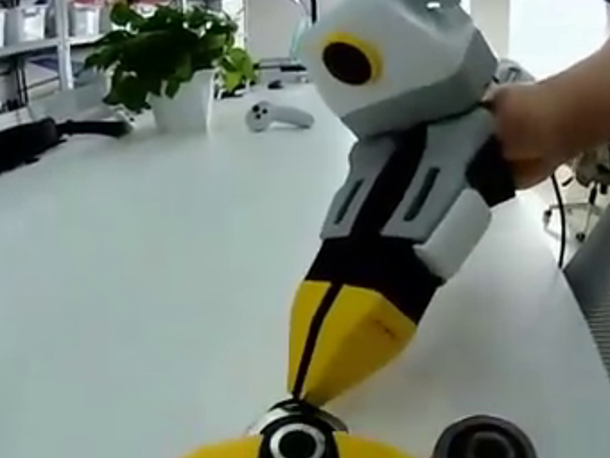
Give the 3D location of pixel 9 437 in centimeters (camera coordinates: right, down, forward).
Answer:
(-14.9, 9.9, 12.3)

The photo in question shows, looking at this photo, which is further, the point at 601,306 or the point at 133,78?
the point at 133,78

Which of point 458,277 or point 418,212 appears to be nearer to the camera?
point 418,212

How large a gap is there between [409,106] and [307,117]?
0.569 m

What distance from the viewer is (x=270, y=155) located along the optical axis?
53.8 centimetres

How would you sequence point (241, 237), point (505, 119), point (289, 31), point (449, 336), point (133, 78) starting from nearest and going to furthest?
point (505, 119) → point (449, 336) → point (241, 237) → point (133, 78) → point (289, 31)

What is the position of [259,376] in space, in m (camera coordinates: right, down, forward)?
(-0.022, 0.071, 0.172)

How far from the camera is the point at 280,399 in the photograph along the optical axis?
159 mm

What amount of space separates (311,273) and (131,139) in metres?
0.722

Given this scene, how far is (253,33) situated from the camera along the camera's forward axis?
527.3 centimetres

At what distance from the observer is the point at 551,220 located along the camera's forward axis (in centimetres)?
225.2

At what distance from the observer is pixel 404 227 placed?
14.1 centimetres

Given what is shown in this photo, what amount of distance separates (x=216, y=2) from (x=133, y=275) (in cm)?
475.9

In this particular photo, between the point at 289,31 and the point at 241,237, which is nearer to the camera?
the point at 241,237

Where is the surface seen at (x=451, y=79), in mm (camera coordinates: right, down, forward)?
(61, -64, 143)

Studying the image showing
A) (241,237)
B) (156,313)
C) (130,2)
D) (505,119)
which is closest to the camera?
(505,119)

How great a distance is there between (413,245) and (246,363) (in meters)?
0.103

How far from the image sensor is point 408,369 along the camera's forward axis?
17.3 cm

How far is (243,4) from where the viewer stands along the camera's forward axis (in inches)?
168.97

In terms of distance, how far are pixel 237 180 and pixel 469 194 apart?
335 mm

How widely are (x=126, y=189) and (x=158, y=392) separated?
0.339 meters

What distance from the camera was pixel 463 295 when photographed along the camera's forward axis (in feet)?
0.738

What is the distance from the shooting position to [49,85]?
7.276ft
